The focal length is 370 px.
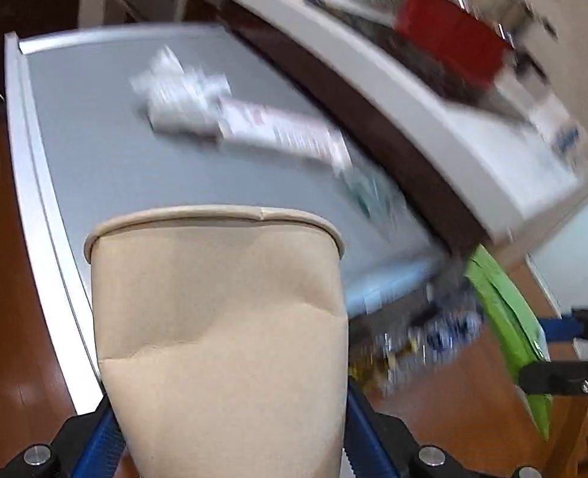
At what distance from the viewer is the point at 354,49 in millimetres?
393

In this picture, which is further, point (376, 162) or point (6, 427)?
point (6, 427)

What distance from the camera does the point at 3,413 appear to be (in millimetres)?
606

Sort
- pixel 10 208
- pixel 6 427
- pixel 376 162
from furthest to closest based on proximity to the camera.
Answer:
pixel 10 208 → pixel 6 427 → pixel 376 162

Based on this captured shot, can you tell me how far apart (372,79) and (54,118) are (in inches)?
13.62

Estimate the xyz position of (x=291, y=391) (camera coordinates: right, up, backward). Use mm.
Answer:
(0, -36, -82)

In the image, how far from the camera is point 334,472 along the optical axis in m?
0.087

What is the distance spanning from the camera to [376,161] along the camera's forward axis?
0.447 m

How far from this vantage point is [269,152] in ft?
1.228

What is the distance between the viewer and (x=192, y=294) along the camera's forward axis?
0.084 meters

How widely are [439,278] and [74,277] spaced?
1.260 feet

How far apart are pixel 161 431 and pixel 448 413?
1351mm

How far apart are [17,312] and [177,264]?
1.012 metres

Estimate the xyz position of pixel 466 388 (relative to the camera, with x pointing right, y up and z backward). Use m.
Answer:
(0.704, -0.546, -1.244)

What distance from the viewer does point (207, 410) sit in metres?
0.076

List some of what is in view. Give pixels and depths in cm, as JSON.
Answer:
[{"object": "white kitchen counter", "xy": [416, 103], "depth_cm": 35.5}, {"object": "crumpled beige paper cup", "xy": [219, 360], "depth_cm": 8.1}, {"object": "red pot", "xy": [452, 34], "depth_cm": 44.3}, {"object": "grey table", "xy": [93, 109], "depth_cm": 33.8}]

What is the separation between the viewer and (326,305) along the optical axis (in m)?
0.094
